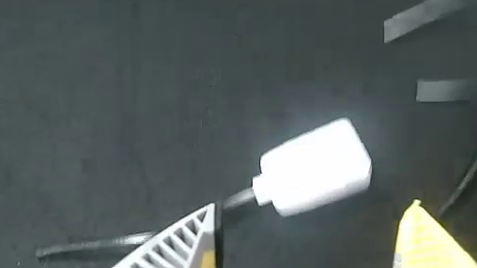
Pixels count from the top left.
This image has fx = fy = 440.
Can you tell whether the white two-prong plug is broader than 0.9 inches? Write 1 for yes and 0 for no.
1

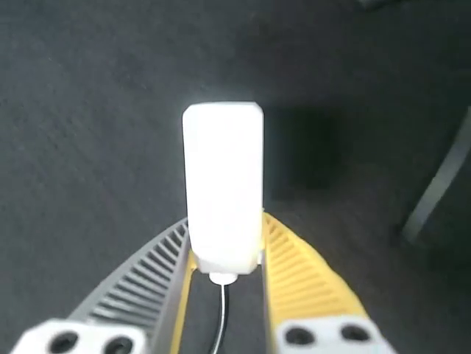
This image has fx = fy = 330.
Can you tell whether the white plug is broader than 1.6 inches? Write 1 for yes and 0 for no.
0

